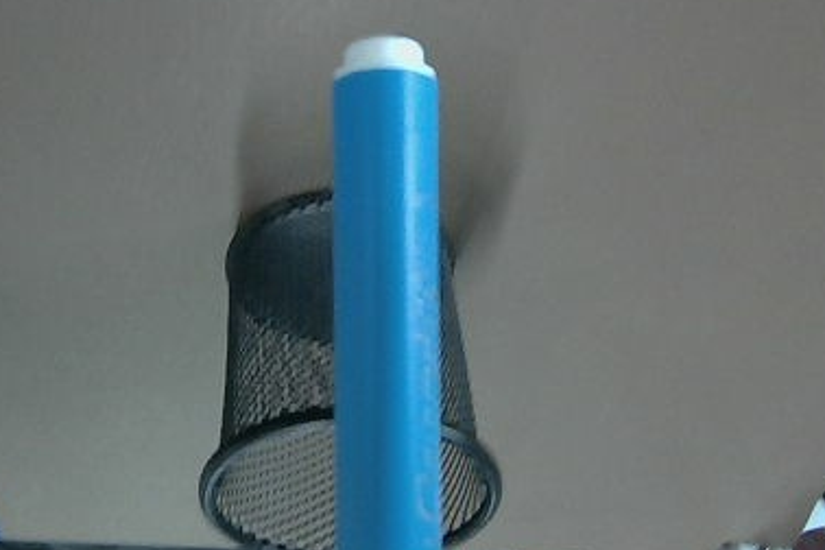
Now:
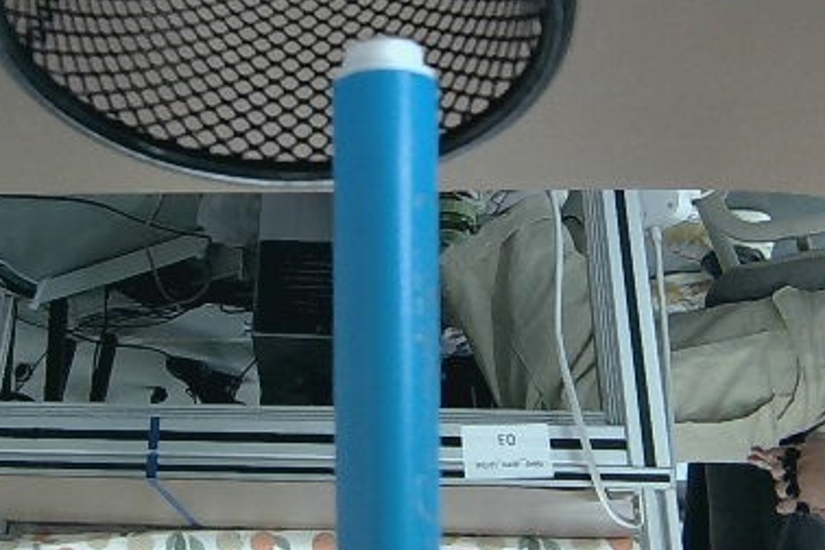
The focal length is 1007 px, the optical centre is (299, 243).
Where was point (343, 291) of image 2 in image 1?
moved
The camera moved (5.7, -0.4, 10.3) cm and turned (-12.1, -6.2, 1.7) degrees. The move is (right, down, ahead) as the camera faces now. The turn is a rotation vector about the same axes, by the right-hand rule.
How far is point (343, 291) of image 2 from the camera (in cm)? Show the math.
In image 1: it moved, so can't triangulate
Estimated depth: about 11.9 cm
